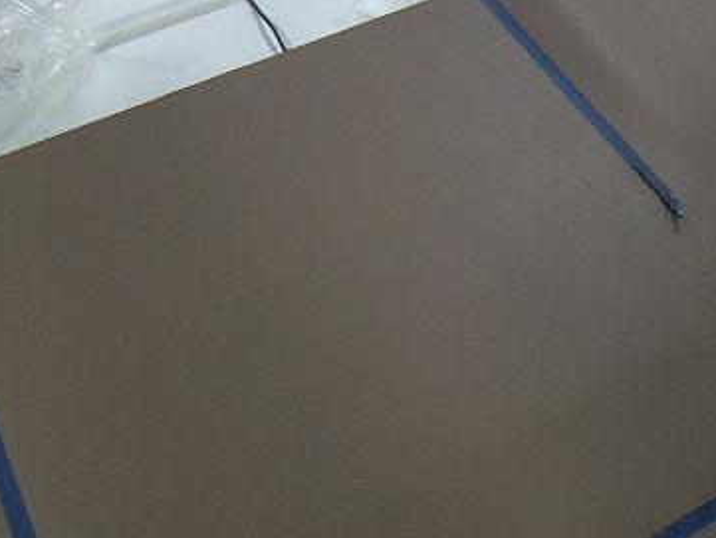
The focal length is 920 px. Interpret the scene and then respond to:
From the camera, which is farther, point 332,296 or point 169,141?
point 169,141

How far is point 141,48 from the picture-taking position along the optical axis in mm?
809

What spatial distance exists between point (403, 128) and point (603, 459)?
25.1cm

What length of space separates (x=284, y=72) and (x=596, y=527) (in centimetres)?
36.0

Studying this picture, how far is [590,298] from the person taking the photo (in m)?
0.514

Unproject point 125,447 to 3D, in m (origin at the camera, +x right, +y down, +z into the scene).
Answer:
(-0.117, 0.091, 0.482)

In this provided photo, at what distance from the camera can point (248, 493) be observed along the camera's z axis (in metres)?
0.463

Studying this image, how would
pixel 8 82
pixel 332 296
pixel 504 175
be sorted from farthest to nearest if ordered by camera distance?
pixel 8 82 → pixel 504 175 → pixel 332 296

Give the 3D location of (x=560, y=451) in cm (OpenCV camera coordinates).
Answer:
(10.4, 9.4, 46.3)

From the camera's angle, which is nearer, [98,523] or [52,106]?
[98,523]

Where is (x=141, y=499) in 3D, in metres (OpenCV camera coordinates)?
(-0.106, 0.114, 0.466)

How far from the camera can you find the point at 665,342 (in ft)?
1.624

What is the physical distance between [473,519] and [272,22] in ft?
1.702

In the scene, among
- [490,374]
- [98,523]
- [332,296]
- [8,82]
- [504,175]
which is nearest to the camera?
[98,523]

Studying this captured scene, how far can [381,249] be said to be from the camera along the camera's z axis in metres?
0.543

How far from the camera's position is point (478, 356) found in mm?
498

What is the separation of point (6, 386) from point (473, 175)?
288 millimetres

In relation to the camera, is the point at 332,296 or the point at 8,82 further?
the point at 8,82

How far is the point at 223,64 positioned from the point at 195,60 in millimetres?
25

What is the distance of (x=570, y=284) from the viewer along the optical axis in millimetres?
520

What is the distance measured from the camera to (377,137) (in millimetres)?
593

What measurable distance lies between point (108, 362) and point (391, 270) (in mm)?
162

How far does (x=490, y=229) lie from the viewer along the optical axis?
547mm
